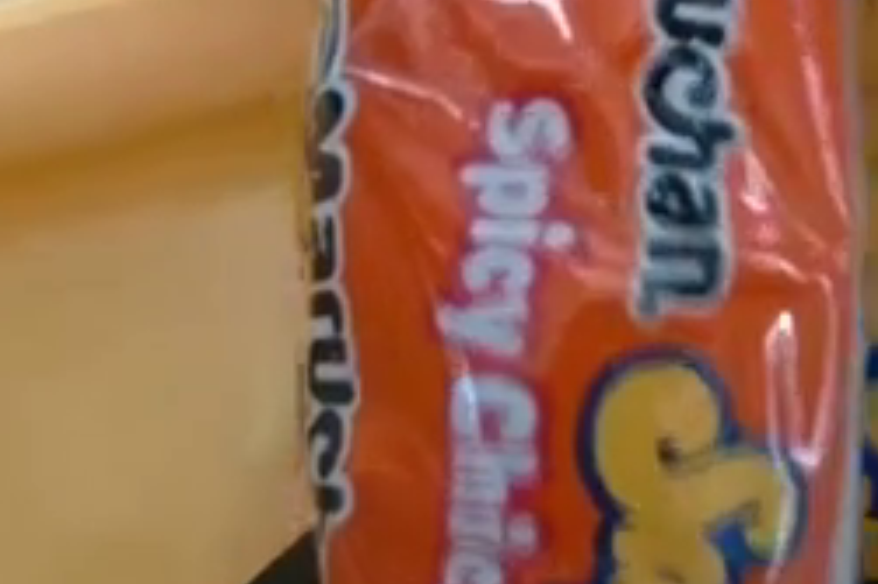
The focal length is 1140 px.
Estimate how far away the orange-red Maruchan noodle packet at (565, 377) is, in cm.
6.9
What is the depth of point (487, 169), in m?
0.068
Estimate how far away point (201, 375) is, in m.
0.163
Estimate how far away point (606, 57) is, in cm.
6.8
